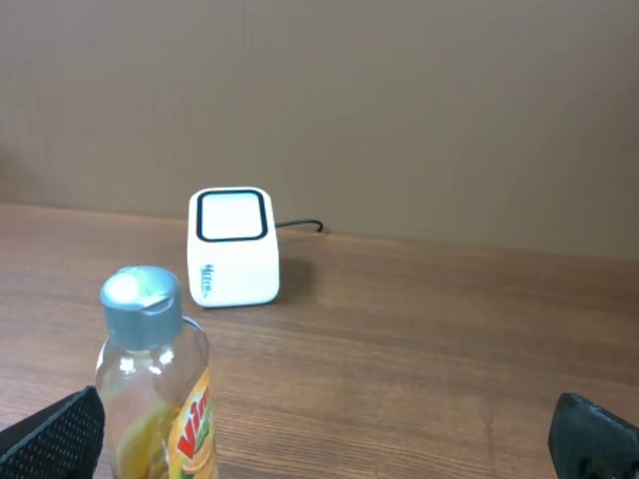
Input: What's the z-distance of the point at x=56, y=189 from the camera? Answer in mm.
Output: 701 millimetres
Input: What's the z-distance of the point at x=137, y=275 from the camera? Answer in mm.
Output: 192 millimetres
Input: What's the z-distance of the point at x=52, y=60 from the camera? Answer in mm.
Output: 615 millimetres
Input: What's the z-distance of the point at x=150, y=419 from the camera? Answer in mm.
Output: 198 millimetres
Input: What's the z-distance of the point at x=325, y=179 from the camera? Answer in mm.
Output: 618 millimetres
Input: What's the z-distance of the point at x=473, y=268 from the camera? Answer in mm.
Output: 561 millimetres
